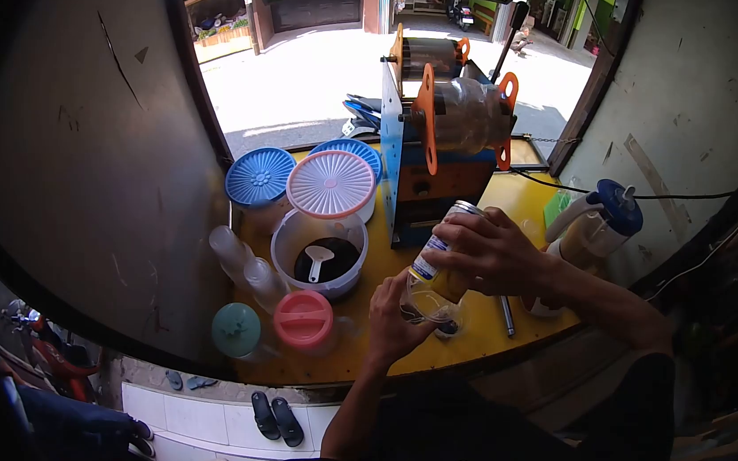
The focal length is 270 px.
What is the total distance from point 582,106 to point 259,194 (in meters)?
1.10

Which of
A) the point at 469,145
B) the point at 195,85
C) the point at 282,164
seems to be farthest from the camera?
the point at 282,164

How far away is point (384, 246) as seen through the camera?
759mm

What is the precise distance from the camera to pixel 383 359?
345 millimetres

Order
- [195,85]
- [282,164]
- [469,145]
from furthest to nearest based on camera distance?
[282,164] → [195,85] → [469,145]

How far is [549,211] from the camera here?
0.79 metres

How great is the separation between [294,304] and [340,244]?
224 mm

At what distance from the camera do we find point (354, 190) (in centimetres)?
63.4

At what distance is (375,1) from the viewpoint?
4250mm

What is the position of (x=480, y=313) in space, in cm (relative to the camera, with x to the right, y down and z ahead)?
(28.0, 21.5, 63.5)

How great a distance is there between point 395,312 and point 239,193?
0.51 m

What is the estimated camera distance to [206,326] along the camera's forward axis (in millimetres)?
591

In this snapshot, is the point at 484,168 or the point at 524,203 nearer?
the point at 484,168

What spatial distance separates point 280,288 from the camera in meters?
0.61

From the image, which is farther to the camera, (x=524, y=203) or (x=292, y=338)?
(x=524, y=203)

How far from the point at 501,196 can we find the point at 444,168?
1.660 feet

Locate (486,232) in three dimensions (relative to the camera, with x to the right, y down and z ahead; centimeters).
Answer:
(11.8, 0.2, 25.8)

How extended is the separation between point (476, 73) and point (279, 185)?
538 millimetres

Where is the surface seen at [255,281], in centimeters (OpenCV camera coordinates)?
(-22.8, 10.2, 50.9)

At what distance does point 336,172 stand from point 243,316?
1.319 feet

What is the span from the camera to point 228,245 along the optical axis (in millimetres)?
533

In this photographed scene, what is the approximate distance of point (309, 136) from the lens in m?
3.04
